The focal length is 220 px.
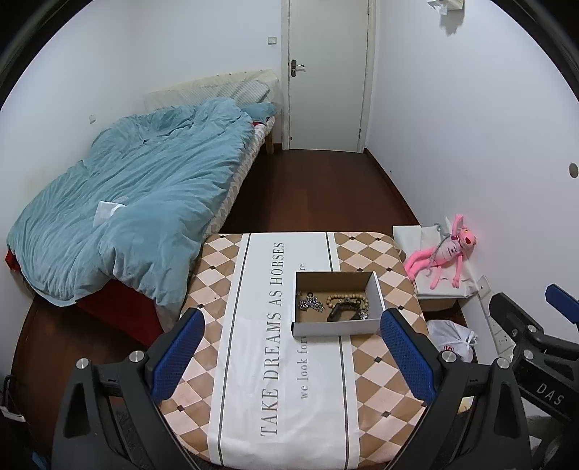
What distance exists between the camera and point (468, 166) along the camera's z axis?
0.75 m

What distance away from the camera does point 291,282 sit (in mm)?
530

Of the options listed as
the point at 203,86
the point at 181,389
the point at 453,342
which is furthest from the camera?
the point at 203,86

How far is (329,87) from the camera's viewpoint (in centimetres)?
182.5

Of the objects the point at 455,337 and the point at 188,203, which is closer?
the point at 188,203

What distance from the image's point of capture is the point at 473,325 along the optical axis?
0.71 metres

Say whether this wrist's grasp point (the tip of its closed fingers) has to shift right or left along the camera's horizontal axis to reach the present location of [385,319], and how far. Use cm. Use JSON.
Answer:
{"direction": "right", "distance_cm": 5.0}

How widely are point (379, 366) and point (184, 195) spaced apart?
2.140 feet

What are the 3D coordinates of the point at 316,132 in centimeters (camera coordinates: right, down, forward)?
(27.4, -124.7, 221.1)

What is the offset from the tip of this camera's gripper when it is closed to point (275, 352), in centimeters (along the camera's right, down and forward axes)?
(-3.0, 17.7, 27.4)

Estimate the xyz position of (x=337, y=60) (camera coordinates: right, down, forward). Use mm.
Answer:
(463, -1843, 1601)

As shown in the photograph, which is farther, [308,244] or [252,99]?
[252,99]

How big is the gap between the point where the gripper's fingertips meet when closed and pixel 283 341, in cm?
33.3

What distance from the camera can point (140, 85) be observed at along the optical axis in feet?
5.25

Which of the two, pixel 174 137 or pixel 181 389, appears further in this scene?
pixel 174 137

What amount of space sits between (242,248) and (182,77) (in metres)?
2.32

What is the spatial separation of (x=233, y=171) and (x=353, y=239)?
0.56 metres

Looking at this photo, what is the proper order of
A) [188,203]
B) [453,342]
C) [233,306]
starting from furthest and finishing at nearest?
1. [453,342]
2. [188,203]
3. [233,306]

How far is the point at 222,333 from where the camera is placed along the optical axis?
429 millimetres

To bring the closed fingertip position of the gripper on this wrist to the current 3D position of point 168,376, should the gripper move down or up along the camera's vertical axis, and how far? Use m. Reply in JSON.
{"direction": "down", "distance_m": 0.017}

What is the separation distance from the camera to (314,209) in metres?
1.52

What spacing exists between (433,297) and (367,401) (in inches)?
25.20

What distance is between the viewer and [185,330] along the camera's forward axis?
0.293 feet

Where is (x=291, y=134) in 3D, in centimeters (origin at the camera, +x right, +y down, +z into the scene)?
(-0.1, -122.9, 223.3)

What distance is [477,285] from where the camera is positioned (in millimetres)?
720

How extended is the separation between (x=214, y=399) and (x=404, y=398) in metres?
0.36

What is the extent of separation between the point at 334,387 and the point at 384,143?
203.0 centimetres
